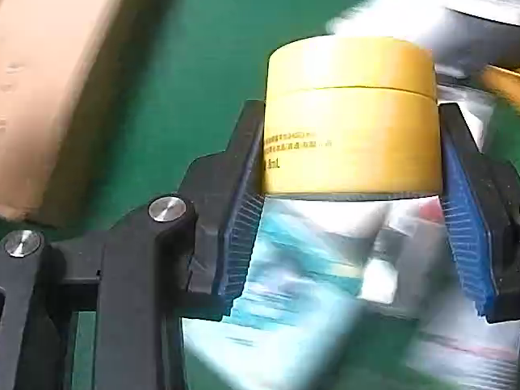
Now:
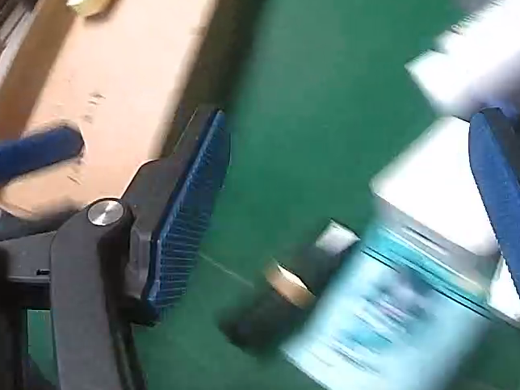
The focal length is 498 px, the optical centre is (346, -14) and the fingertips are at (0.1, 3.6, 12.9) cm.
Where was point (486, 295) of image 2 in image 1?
[359, 278]
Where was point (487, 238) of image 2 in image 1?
[363, 221]
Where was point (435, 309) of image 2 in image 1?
[311, 290]
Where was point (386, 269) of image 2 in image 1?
[266, 247]
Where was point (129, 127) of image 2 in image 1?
[42, 97]
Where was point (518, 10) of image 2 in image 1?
out of view
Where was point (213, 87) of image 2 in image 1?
[122, 61]
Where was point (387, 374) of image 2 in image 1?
[266, 353]
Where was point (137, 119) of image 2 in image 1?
[49, 90]
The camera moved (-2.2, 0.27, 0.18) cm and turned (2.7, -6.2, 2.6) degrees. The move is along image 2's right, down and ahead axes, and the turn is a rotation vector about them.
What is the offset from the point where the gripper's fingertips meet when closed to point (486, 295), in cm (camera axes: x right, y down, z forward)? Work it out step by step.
Same point in image 1: (359, 278)
Lens distortion: too large to triangulate
Depth ≈ 14.5 cm
Right of the camera ≈ 4.9 cm
Down from the camera ≈ 10.8 cm
From the fingertips = (right, down, depth) - fingertips = (4.9, 10.8, 14.5) - (0.1, 3.6, 12.9) = (4.8, 7.2, 1.6) cm
Would closing now pinch that exact spot? no
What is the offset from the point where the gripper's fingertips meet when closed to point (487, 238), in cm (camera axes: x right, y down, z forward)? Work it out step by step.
Same point in image 1: (363, 221)
Lens distortion: too large to triangulate
Depth ≈ 14.9 cm
Right of the camera ≈ 4.8 cm
Down from the camera ≈ 8.6 cm
From the fingertips = (right, down, depth) - fingertips = (4.8, 8.6, 14.9) - (0.1, 3.6, 12.9) = (4.7, 5.0, 2.0) cm
Would closing now pinch that exact spot? no
